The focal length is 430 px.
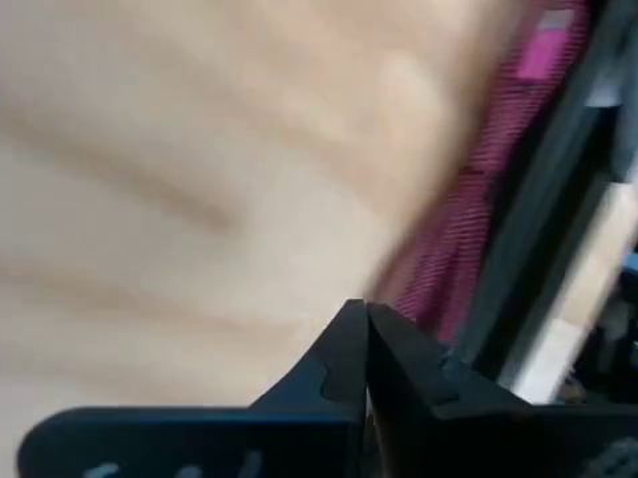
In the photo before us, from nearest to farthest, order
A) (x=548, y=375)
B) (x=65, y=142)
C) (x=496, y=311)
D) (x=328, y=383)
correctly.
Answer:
(x=328, y=383)
(x=65, y=142)
(x=496, y=311)
(x=548, y=375)

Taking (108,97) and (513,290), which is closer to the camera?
(108,97)

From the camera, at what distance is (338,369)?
6.8 centimetres

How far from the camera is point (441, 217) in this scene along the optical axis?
0.167m

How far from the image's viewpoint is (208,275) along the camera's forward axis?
124 mm

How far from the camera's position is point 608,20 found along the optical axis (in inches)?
6.78

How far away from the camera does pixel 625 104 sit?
0.643ft

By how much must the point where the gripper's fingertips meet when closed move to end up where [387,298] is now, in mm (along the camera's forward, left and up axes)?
(61, -14, -4)

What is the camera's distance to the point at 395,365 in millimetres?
74

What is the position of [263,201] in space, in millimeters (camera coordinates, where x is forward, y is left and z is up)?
(127, 16, 11)

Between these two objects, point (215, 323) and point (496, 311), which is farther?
point (496, 311)

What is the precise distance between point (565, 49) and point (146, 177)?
0.167 meters

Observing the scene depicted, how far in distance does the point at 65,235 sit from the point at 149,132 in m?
0.031

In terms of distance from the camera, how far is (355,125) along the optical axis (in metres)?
0.138

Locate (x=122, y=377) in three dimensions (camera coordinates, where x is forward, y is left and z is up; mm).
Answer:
(118, 53, -38)

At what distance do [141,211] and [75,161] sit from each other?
0.019m

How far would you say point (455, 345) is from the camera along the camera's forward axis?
0.592 ft

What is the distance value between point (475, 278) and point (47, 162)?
0.154 m

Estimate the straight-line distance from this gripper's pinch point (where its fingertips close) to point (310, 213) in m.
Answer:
0.043

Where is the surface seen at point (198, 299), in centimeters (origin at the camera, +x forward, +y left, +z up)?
(12.4, 3.4, -1.7)

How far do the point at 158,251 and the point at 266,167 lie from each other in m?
0.037

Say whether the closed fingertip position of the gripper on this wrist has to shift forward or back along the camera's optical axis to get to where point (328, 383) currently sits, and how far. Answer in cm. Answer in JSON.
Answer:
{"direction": "back", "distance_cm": 4.5}

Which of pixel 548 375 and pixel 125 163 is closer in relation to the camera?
pixel 125 163

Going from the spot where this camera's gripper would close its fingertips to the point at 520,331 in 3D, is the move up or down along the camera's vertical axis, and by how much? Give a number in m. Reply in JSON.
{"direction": "down", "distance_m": 0.026}

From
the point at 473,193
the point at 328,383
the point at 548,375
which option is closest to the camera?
the point at 328,383

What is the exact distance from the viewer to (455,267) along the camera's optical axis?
0.571ft
